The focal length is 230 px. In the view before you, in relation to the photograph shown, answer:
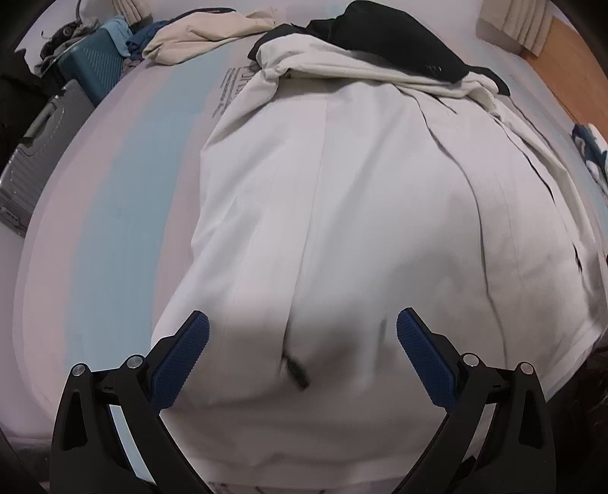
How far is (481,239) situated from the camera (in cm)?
15.8

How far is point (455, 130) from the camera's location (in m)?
0.22

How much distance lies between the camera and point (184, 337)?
83 mm

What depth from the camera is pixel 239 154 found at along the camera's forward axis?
20.3cm

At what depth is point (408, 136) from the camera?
204mm

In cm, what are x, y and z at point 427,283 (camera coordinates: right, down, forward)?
(8.7, 2.4, 14.5)

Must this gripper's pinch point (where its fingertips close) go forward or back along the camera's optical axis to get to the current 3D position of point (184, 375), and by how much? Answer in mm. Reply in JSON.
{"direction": "back", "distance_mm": 54}

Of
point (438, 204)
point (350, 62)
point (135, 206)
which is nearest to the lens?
point (438, 204)

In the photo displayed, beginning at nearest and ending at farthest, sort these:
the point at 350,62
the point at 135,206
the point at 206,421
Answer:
the point at 206,421 → the point at 135,206 → the point at 350,62

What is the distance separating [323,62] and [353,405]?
0.35 metres

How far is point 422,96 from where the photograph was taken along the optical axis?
0.26 m

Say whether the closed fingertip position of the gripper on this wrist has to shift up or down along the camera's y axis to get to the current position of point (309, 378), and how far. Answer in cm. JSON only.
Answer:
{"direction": "down", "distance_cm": 4.0}

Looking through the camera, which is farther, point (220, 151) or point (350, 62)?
point (350, 62)

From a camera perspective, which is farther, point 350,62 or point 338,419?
point 350,62

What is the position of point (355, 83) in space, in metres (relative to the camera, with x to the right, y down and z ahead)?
(0.075, -0.232, 0.260)

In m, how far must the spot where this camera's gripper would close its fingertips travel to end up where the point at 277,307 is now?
0.01

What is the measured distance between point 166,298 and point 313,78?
1.084 ft

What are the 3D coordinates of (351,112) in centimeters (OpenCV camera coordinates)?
(5.7, -15.9, 23.3)

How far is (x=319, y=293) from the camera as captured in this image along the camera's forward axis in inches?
5.39

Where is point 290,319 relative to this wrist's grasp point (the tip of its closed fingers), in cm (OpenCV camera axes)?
(-0.7, 0.6, 0.1)

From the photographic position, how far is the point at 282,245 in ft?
0.54

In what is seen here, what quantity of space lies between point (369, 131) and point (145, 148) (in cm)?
28.4

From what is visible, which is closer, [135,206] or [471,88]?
[135,206]

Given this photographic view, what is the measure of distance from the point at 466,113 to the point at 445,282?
30.2cm

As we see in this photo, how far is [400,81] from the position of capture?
0.26 m

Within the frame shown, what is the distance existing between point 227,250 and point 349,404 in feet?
0.42

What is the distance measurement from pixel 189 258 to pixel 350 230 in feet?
0.42
